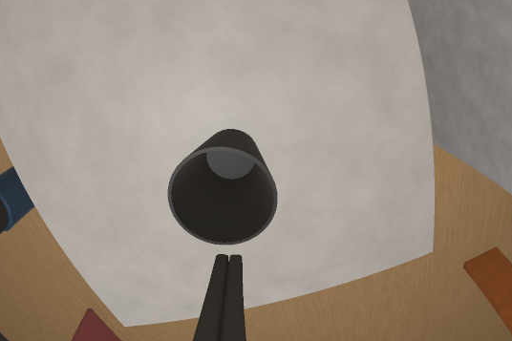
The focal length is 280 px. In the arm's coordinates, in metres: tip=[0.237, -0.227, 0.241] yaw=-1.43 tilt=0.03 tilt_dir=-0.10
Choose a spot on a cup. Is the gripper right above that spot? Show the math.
Cup: pixel (224, 190)
Going straight down, the gripper lands at: (243, 136)
Error right in the image: about -0.021 m
Error up in the image: about -0.056 m
Image right, in the arm's axes = (cos(yaw), sin(yaw)) = (cos(-1.43), sin(-1.43)) = (0.140, -0.990)
Image up, in the arm's axes = (-sin(yaw), cos(yaw)) = (0.990, 0.140)
Move = error right * image right + error up * image up = -0.021 * (0.140, -0.990) + (-0.056) * (0.990, 0.140) = (-0.058, 0.013) m
Target = tip + move = (0.237, -0.227) + (-0.058, 0.013) = (0.179, -0.214) m
Length of the move = sqrt((-0.058)^2 + 0.013^2) = 0.059 m
Lined up (within 0.02 m)? 0.059 >= 0.02, so no
